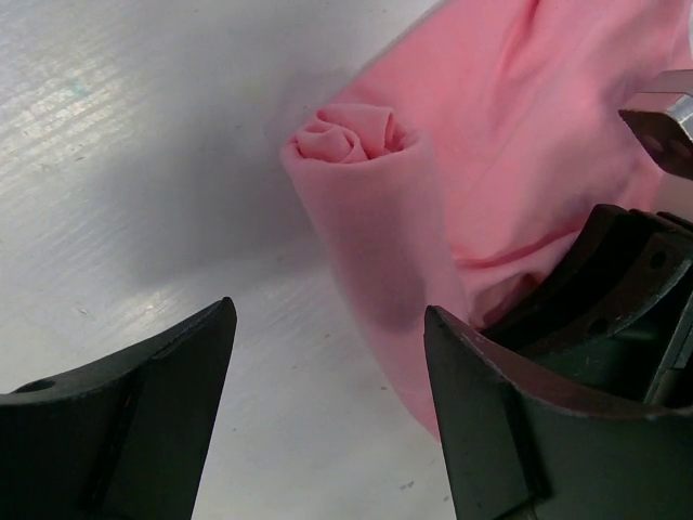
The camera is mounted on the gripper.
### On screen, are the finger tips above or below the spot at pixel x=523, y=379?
above

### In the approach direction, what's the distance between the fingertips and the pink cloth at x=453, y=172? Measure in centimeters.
7.8 centimeters

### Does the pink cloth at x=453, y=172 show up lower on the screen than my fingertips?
no

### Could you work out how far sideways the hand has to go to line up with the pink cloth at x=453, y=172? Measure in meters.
right 0.055 meters

